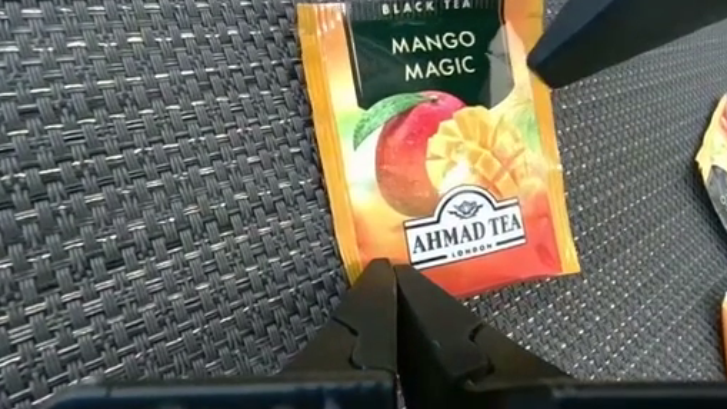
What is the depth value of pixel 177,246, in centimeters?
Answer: around 8.4cm
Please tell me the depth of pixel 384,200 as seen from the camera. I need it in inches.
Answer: around 4.2in
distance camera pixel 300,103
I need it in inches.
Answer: around 4.1in
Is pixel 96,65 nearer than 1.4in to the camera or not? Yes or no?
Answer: no
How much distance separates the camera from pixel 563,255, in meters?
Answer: around 0.123m
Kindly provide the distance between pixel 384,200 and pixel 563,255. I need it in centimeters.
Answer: around 5.2cm
